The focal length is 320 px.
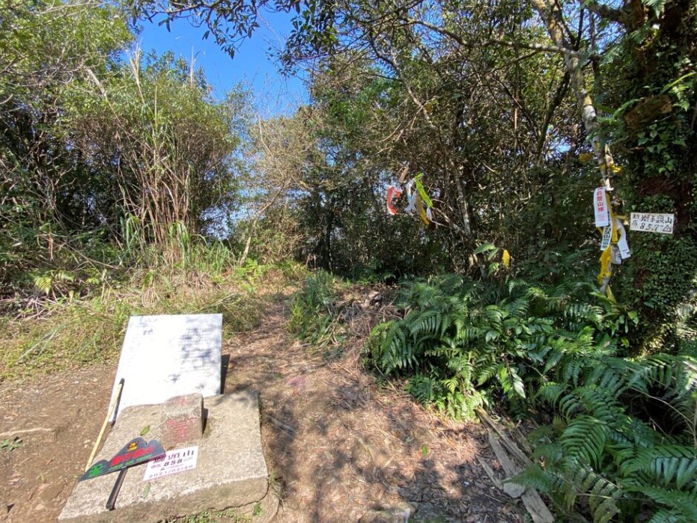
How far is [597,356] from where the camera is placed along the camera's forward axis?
1817 mm

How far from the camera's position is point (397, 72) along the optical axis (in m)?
3.76

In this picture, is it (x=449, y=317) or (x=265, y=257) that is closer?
(x=449, y=317)

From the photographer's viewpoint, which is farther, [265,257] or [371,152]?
[265,257]

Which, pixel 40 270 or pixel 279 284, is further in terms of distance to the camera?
pixel 279 284

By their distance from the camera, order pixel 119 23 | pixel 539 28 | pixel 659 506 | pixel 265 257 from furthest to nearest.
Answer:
pixel 265 257
pixel 119 23
pixel 539 28
pixel 659 506

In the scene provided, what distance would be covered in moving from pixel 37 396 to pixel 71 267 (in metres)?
1.89

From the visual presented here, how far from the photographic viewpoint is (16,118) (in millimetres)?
3907

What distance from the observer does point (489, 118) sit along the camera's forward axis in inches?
151

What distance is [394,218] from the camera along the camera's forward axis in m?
5.65

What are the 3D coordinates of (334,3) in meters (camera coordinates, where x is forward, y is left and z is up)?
(2.81, 0.12, 2.29)

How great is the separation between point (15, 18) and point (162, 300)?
2.93 metres

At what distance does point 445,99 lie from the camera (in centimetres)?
373

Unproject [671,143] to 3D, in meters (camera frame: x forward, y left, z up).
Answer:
(1.73, -1.82, 0.67)

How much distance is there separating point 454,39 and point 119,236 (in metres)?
4.75

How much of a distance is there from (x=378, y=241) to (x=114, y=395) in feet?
14.8

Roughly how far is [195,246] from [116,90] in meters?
2.10

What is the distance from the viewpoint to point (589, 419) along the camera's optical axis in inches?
63.5

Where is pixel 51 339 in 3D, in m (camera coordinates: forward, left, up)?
(2.97, 2.69, -0.71)

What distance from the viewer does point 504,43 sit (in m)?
2.98

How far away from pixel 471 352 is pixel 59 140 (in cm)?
545

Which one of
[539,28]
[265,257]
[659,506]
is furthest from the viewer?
[265,257]

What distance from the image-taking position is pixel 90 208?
15.9 ft
